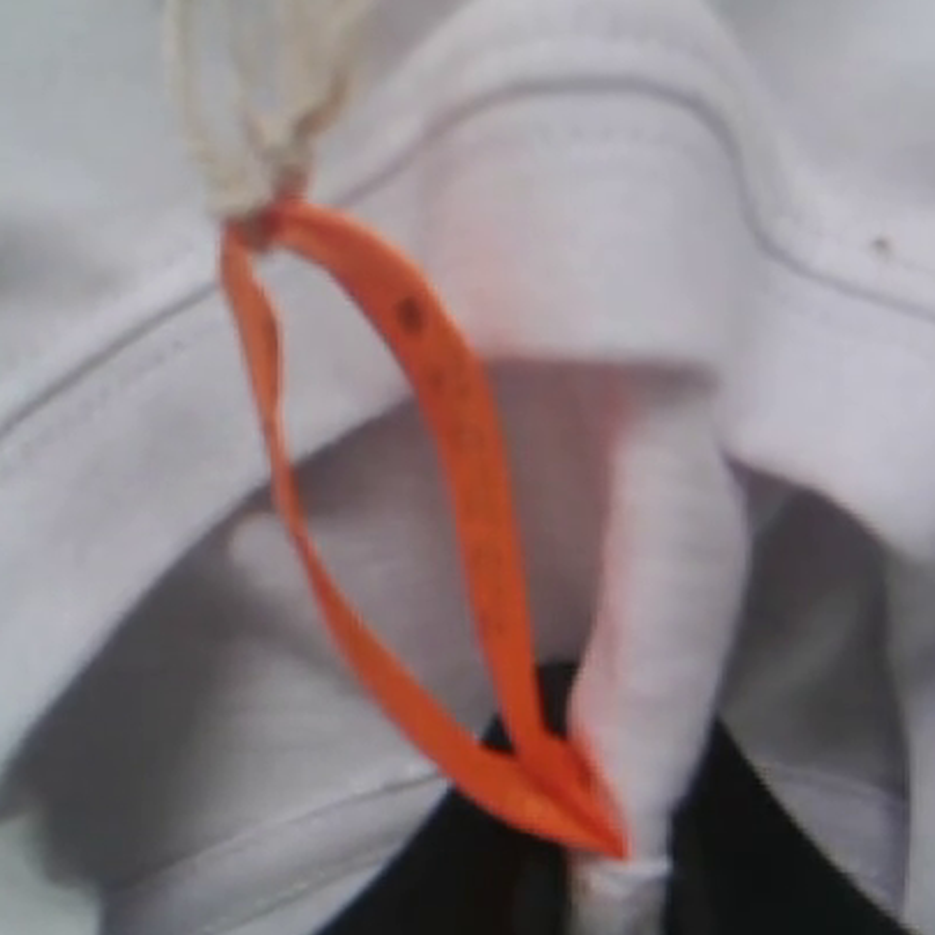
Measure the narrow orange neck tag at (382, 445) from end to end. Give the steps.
Real size ≈ 5.2 cm
Edges: (311, 205), (490, 811)
Apparent size = √((490 − 311)² + (811 − 205)²) = 632 px
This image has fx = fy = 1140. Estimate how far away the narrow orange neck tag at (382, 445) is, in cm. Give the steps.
Depth = focal length × real size / apparent size = 1140 × 5.2 / 632 = 9.4 cm
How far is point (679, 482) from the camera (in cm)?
9.5
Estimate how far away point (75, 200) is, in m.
0.100
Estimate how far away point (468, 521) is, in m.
0.101
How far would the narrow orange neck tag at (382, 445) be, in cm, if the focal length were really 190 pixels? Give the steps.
Depth = focal length × real size / apparent size = 190 × 5.2 / 632 = 1.6 cm
